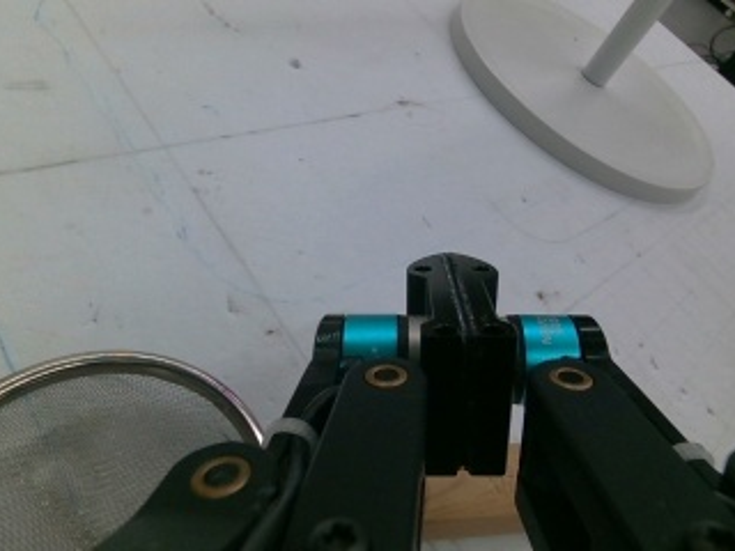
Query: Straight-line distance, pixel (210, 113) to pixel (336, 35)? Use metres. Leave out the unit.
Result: 0.104
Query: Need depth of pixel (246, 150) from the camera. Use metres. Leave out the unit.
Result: 0.193
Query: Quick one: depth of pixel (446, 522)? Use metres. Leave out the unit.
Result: 0.127
